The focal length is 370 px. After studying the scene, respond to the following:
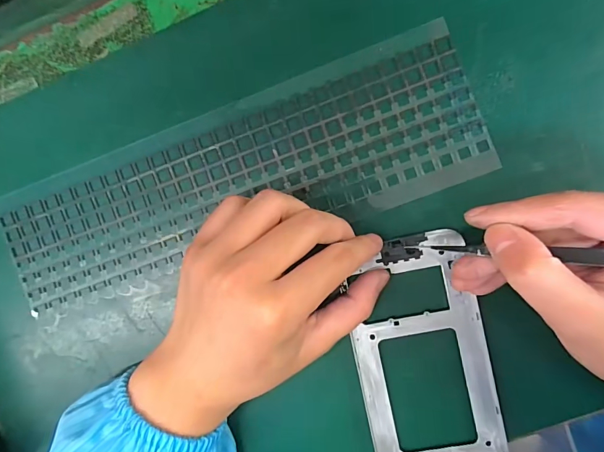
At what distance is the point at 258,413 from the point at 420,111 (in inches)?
9.02

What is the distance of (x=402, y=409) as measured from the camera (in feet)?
0.755

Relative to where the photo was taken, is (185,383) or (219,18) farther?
(219,18)

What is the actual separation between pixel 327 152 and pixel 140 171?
0.389 feet

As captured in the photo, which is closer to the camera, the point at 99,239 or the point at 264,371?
the point at 264,371

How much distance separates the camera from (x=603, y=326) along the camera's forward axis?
15.9 cm

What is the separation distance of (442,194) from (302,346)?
120 mm

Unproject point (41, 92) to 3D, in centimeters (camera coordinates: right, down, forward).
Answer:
(-16.8, -8.6, 23.3)

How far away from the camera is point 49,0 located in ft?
0.803

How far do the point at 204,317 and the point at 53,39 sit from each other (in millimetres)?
206

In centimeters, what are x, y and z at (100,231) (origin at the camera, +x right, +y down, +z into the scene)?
(-13.0, 0.3, 23.6)

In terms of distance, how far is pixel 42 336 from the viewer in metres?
0.242

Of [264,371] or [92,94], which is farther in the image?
[92,94]

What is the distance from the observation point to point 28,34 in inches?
9.24

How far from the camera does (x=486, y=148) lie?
222 millimetres

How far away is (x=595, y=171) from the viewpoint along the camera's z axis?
0.715 ft

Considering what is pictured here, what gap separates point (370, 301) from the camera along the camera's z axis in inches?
8.34

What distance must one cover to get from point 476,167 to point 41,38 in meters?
0.284

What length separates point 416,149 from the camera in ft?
0.739

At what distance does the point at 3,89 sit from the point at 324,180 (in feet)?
0.717

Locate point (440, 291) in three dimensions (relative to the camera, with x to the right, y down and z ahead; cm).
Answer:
(8.1, 3.8, 22.5)
